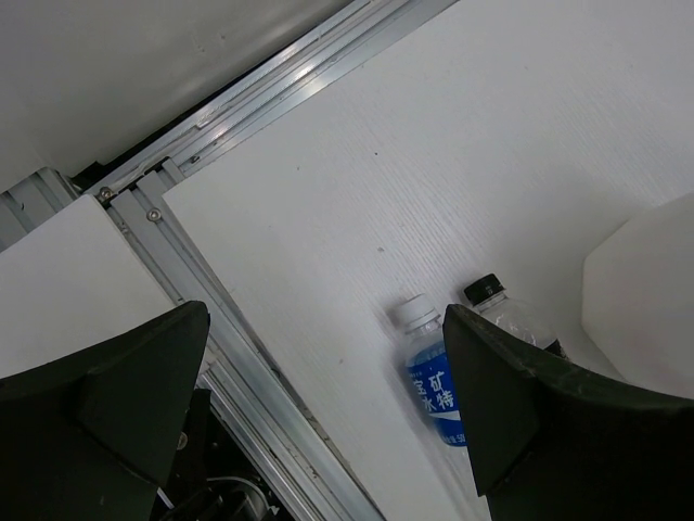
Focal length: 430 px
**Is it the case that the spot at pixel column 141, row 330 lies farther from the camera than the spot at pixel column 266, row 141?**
No.

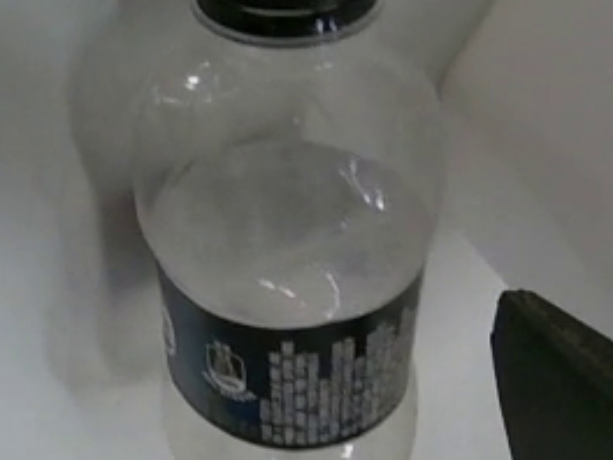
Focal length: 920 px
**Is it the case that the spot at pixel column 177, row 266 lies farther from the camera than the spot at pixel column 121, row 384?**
No.

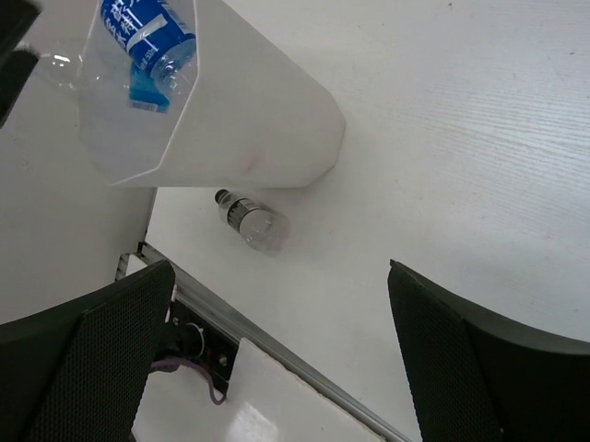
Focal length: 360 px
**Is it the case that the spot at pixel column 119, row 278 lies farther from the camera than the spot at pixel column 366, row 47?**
Yes.

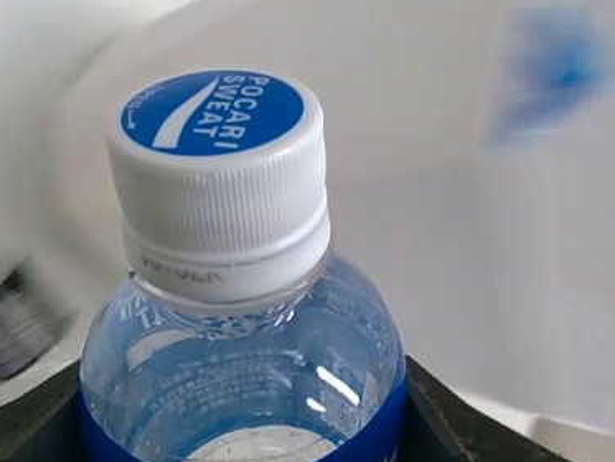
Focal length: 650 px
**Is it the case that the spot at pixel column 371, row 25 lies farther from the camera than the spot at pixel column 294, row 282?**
Yes.

